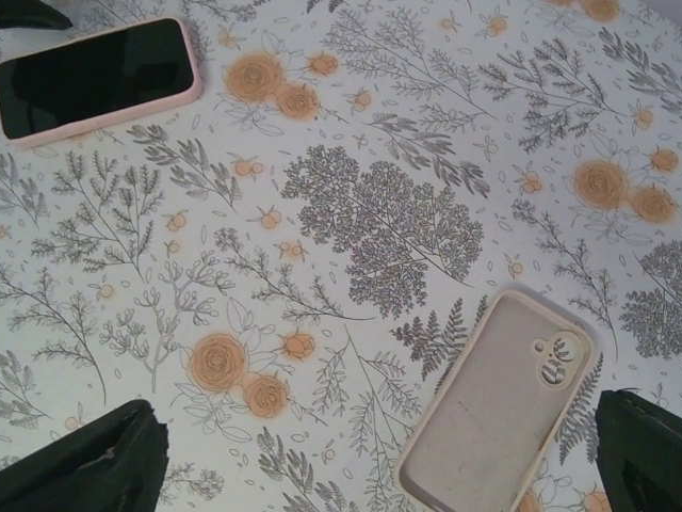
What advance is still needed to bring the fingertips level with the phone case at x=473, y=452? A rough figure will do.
14 cm
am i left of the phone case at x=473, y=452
yes
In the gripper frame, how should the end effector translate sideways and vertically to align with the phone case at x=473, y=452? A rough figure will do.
right by 6 cm; down by 17 cm
